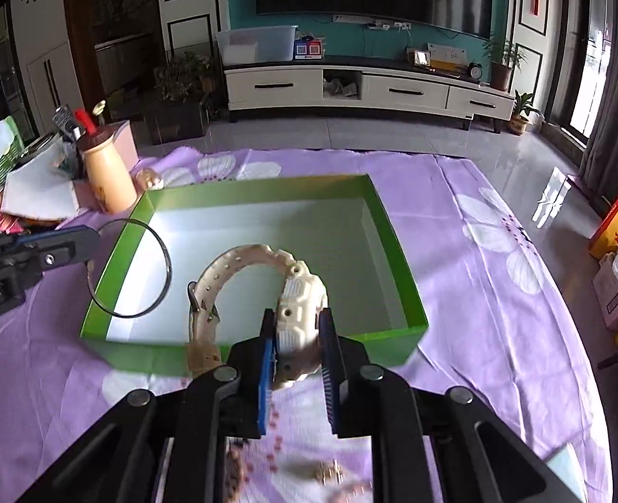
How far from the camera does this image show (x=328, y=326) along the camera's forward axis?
105 mm

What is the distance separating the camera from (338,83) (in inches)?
65.02

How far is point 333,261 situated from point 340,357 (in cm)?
24.7

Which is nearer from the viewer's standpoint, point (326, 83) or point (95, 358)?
point (95, 358)

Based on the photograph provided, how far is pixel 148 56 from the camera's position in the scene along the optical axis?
2.670 meters

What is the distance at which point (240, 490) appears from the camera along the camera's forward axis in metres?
0.166

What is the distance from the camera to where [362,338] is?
0.622 feet

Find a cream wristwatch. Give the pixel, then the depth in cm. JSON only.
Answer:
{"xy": [299, 308], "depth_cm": 11.4}

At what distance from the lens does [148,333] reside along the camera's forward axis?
26.3 centimetres

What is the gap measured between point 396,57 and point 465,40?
0.588 metres

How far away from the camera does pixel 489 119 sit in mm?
1821

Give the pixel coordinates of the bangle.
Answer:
[161,252]

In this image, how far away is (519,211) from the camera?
115.1 centimetres

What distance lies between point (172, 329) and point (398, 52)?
217.8 centimetres

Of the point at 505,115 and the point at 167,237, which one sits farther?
the point at 505,115

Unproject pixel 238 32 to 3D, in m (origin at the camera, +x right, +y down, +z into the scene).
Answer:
(-0.398, -1.266, 1.312)

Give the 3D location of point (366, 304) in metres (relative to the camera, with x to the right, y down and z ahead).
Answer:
(0.058, 0.053, 0.289)

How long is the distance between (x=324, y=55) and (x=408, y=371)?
204.3 cm

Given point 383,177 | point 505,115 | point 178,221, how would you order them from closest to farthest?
1. point 178,221
2. point 383,177
3. point 505,115
